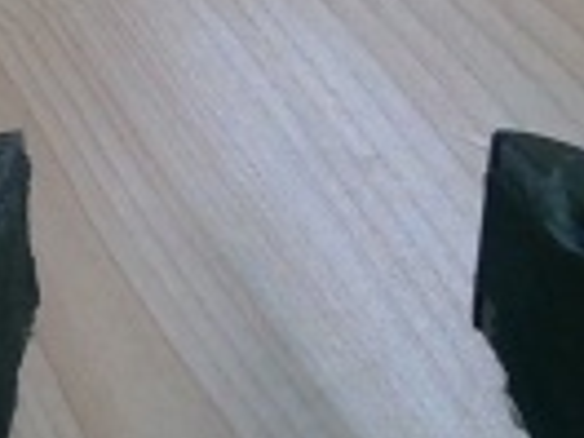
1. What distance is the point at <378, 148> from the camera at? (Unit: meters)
0.187 m
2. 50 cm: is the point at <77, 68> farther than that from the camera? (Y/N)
N
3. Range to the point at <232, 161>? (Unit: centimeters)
18.7 cm
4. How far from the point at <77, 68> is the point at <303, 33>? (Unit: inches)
1.9 in
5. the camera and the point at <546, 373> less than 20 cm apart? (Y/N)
Y
